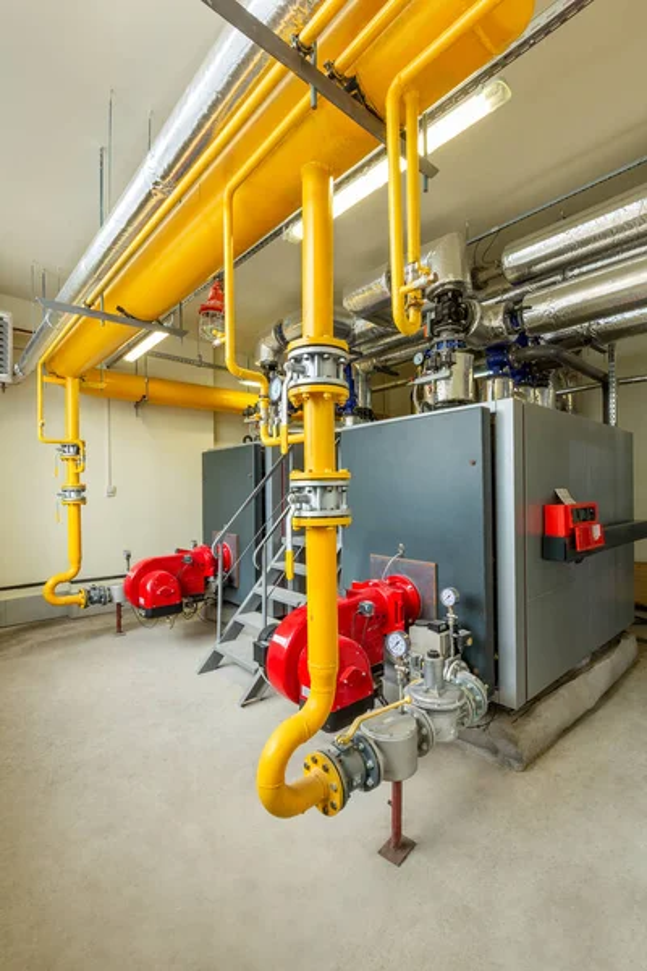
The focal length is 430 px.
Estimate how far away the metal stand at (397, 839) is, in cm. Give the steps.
Edges: (402, 783), (387, 860)
Actual size ≈ 27.6 cm
Size in pixels = √((402 − 387)² + (860 − 783)²) = 78 px
Depth = focal length × actual size ÷ size in pixels = 430 × 27.6 ÷ 78 = 152.2 cm
